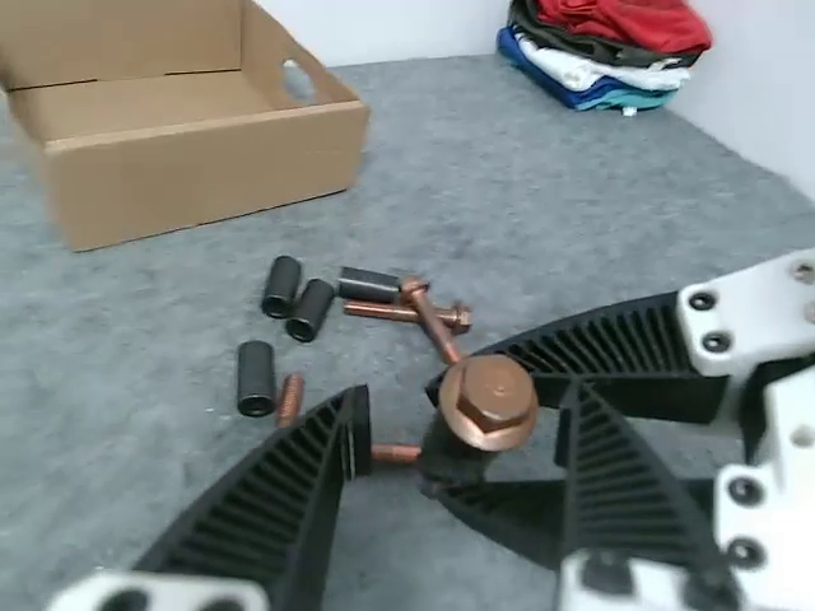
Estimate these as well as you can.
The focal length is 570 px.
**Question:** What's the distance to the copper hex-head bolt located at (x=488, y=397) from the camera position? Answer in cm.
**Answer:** It's about 11.6 centimeters away.

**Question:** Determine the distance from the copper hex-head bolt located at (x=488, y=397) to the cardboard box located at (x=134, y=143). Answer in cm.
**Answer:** About 24.7 centimeters apart.

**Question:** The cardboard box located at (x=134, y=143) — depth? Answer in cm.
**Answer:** Somewhere near 28.5 centimeters.

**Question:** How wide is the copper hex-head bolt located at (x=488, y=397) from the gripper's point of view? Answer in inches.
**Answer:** Around 0.8 inches, I'd say.

